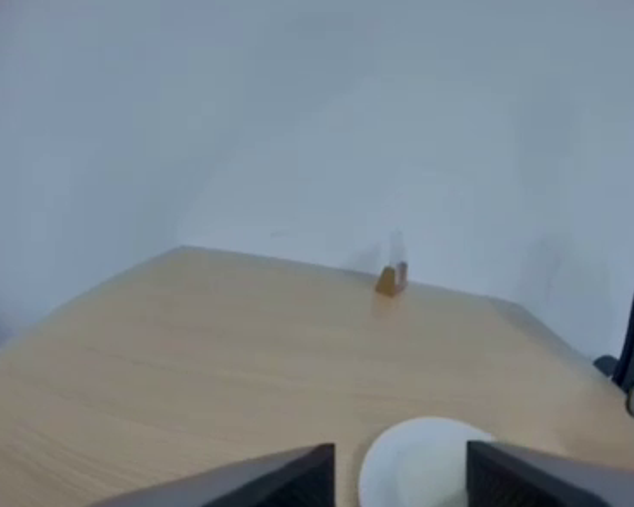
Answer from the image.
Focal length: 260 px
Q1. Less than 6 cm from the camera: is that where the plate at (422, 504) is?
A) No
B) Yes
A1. A) No

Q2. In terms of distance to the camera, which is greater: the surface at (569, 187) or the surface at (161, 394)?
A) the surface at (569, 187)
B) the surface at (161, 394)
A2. A) the surface at (569, 187)

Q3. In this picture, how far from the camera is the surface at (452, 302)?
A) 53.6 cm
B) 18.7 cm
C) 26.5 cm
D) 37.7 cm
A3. A) 53.6 cm

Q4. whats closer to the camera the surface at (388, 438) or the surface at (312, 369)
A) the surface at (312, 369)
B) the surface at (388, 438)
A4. B) the surface at (388, 438)

